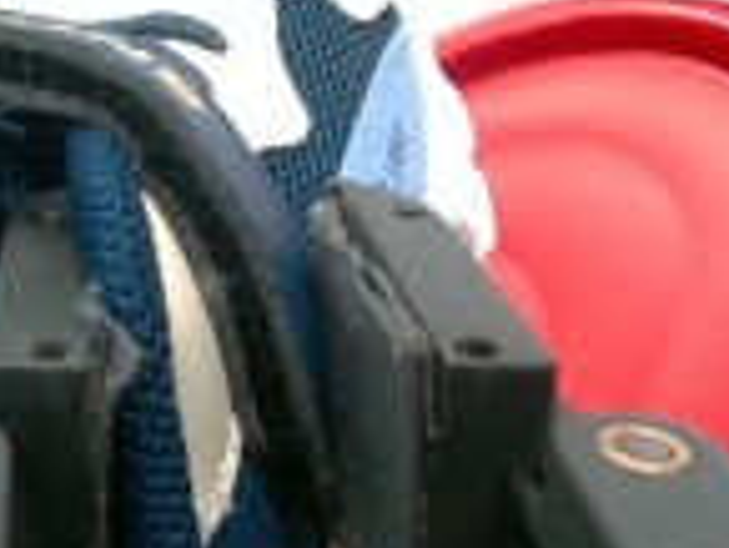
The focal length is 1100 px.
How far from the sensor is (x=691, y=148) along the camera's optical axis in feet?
0.77

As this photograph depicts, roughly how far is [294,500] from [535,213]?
6.32 inches

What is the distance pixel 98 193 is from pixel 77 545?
0.03m

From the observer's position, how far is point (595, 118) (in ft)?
0.83

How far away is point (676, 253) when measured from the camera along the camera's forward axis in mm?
225

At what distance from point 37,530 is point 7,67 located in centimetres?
3.9

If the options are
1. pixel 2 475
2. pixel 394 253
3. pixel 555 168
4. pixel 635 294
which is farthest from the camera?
pixel 555 168

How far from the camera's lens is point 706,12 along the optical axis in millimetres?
247

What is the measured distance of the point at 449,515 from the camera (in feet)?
0.27

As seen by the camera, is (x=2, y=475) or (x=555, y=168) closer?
(x=2, y=475)

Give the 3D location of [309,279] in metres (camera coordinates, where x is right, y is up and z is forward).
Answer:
(-0.005, 0.000, 0.099)

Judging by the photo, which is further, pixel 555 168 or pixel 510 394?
pixel 555 168

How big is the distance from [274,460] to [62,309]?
2.4 centimetres

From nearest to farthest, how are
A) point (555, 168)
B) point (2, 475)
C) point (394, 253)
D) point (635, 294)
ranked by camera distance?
point (2, 475) → point (394, 253) → point (635, 294) → point (555, 168)

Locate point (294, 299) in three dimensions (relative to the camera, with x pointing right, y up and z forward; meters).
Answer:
(-0.006, -0.002, 0.094)

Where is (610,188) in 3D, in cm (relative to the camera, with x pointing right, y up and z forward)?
(4.9, 1.8, 24.1)

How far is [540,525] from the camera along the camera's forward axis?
7.7cm

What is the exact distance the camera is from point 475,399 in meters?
0.08

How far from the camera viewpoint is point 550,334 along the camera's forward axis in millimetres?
230

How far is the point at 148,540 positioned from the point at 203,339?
0.02m

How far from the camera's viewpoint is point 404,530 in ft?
0.27

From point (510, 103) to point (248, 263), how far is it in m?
0.18
